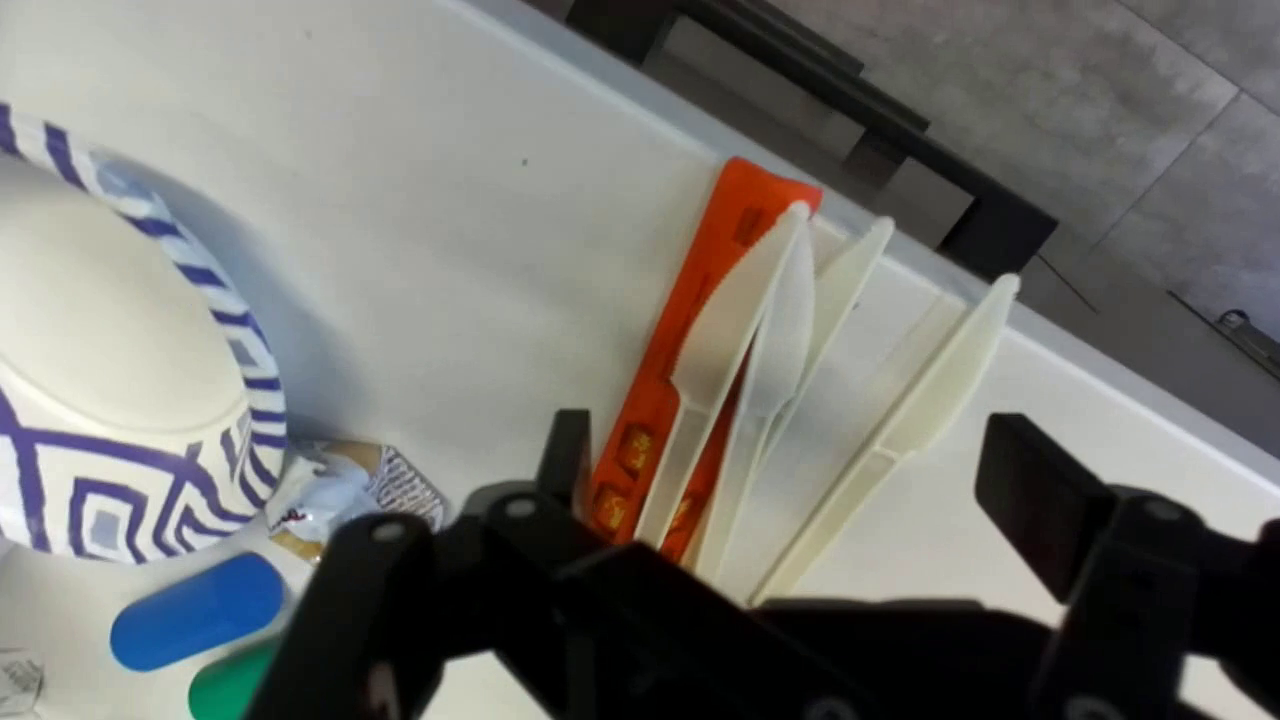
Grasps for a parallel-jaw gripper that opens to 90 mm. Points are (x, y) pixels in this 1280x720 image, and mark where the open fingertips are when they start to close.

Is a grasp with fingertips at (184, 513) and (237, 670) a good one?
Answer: No

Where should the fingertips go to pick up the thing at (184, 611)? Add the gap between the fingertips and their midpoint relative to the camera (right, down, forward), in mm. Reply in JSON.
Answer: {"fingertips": [[123, 596], [298, 587]], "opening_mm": 79, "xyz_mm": [-175, 92, 295]}

